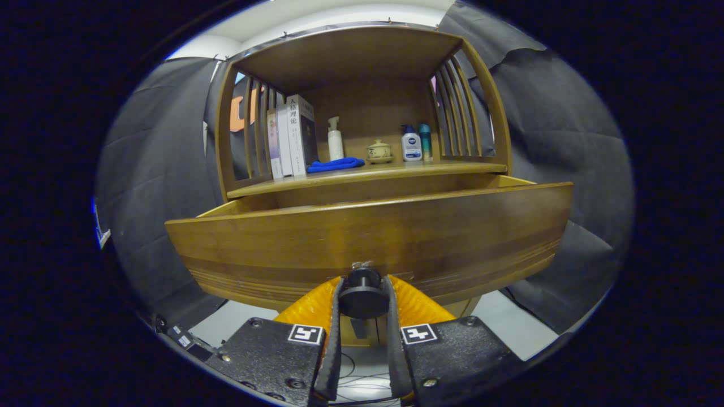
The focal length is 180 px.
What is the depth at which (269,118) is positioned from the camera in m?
0.415

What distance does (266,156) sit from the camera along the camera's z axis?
1.451 feet

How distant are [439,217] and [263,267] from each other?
0.165 metres

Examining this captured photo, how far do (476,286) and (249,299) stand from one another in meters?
0.266

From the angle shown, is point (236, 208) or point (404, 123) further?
point (404, 123)

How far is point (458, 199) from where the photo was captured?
0.126 metres

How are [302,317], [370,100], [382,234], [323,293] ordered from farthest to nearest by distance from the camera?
[370,100] > [382,234] > [323,293] > [302,317]

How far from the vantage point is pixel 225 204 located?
0.855 ft

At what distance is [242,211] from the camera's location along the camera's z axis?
29.8 cm

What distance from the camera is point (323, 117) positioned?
21.86 inches

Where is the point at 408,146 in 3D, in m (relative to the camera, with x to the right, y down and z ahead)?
(0.131, -0.216, 0.545)

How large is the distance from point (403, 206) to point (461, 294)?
0.134 meters

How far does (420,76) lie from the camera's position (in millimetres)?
467

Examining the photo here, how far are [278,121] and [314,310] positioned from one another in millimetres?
526

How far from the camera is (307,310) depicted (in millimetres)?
87

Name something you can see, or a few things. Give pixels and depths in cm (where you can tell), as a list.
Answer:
- wooden drawer (368, 238): 13.4 cm
- small lidded pot (379, 151): 51.2 cm
- blue cloth (336, 164): 46.7 cm
- round dark knob (363, 291): 10.1 cm
- white pump bottle (336, 140): 54.0 cm
- pale floor (503, 322)

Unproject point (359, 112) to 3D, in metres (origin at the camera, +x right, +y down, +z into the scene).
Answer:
(-0.027, -0.367, 0.551)

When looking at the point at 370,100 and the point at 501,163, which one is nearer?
the point at 501,163
